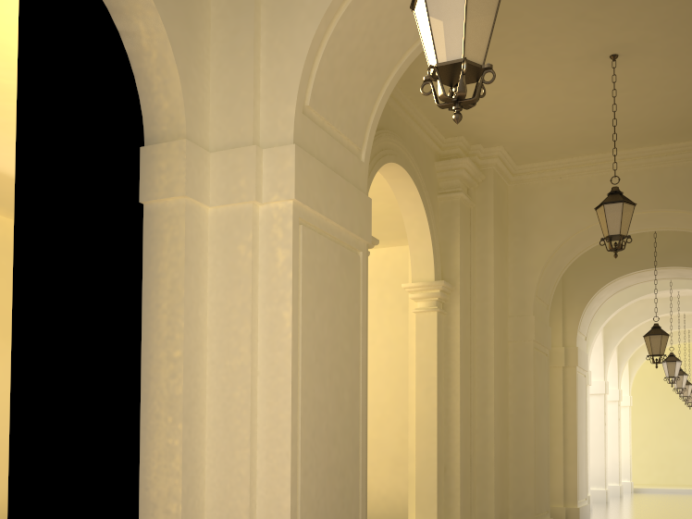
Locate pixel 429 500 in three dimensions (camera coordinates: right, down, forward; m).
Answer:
(1.27, 3.62, 11.88)

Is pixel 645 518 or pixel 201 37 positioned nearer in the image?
pixel 201 37

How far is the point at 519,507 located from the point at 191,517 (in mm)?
8790

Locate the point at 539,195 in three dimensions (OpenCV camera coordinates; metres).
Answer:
(3.36, -1.07, 14.42)

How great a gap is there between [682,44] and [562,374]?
9.02m

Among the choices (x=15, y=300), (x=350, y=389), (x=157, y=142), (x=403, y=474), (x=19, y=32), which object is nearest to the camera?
(x=15, y=300)

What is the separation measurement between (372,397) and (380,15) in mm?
13734

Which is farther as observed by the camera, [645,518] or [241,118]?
[645,518]

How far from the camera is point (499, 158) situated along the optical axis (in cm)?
1374

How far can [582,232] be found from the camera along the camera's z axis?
46.6 ft

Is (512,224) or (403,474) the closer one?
(512,224)

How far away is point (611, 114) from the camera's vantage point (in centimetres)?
1240

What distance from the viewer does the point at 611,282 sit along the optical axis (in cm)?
1813

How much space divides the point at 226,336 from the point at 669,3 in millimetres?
6478

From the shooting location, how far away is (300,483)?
605 cm

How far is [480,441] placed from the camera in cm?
1288

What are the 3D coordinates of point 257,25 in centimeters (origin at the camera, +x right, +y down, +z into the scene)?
(-69, -179, 683)

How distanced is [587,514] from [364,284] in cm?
1311

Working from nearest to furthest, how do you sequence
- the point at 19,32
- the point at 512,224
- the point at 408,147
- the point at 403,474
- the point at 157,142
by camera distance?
the point at 19,32
the point at 157,142
the point at 408,147
the point at 512,224
the point at 403,474

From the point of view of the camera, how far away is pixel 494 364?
43.0ft

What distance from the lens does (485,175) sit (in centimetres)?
1387

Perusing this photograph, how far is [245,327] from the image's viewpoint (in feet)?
20.5

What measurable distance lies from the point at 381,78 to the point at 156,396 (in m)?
3.49
